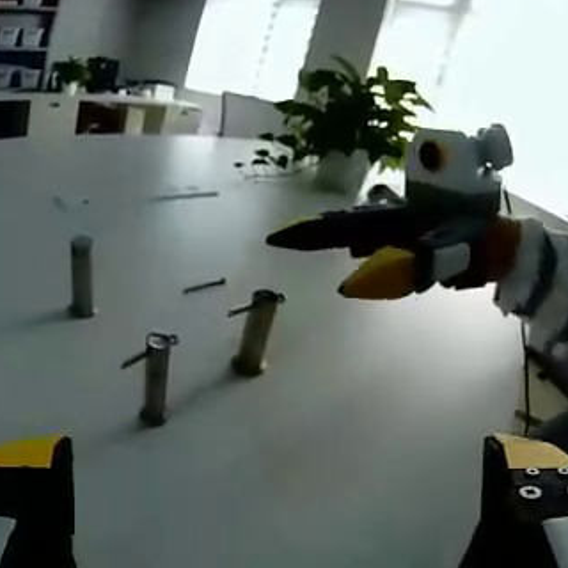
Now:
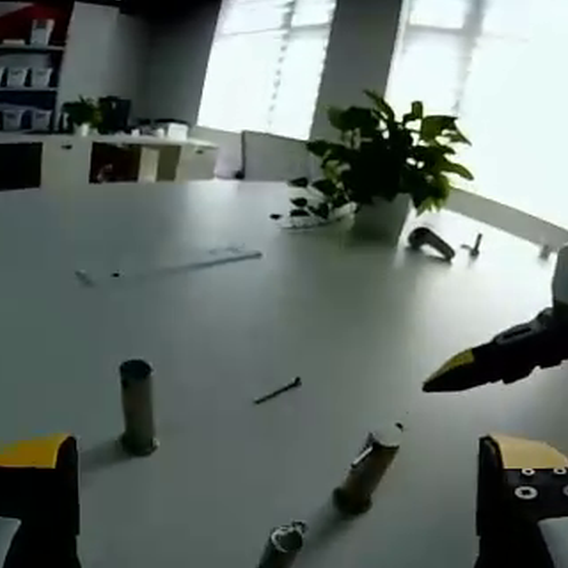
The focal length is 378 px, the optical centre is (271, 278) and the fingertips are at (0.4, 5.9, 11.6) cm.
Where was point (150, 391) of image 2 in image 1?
[90, 263]
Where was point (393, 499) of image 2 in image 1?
[286, 370]
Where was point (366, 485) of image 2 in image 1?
[255, 343]
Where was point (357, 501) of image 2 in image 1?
[250, 363]
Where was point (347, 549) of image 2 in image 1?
[235, 399]
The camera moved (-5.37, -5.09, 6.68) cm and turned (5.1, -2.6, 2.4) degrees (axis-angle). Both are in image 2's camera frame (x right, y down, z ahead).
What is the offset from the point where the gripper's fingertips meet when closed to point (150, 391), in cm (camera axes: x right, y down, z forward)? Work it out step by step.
In image 1: (90, 263)
Lens distortion: too large to triangulate
Depth: about 20.7 cm
Right of the camera: about -7.2 cm
Down from the camera: about 6.6 cm
From the fingertips = (right, down, depth) - fingertips = (-7.2, 6.6, 20.7) - (0.4, 5.9, 11.6) = (-7.6, 0.7, 9.1) cm
Between the fingers? no
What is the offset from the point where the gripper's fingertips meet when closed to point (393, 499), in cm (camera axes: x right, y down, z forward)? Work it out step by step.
In image 1: (286, 370)
Lens distortion: too large to triangulate
Depth: about 21.5 cm
Right of the camera: about 8.2 cm
Down from the camera: about 15.0 cm
From the fingertips = (right, down, depth) - fingertips = (8.2, 15.0, 21.5) - (0.4, 5.9, 11.6) = (7.8, 9.1, 9.9) cm
Between the fingers? no
